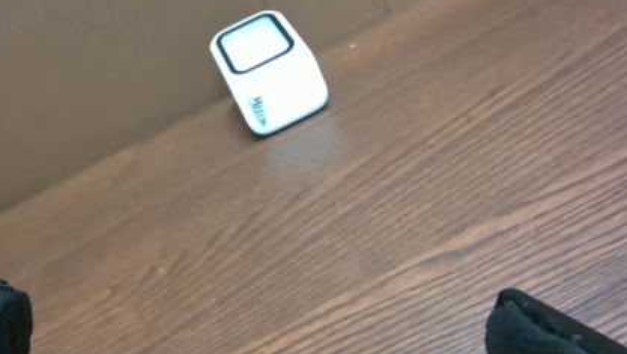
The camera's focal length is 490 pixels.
the scanner at (269, 74) lateral side relative to the gripper: Right
forward reach from fingertips to the scanner at (269, 74): 15.4 in
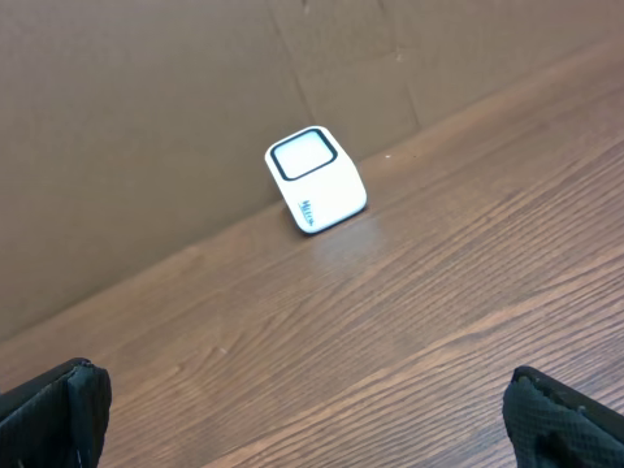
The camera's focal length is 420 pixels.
the scanner at (316, 180) lateral side relative to the gripper: Right
forward reach from fingertips to the scanner at (316, 180): 15.5 in
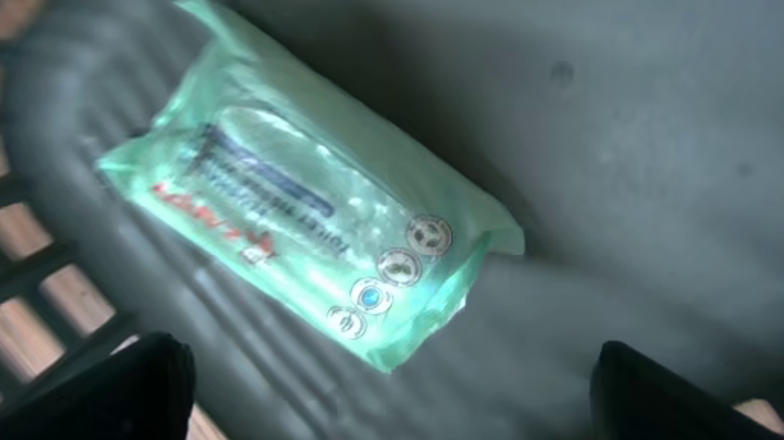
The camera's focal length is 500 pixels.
the green packet at (310, 243) lateral side relative to the gripper: Left
forward reach from fingertips to the green packet at (310, 243): 2.5 in
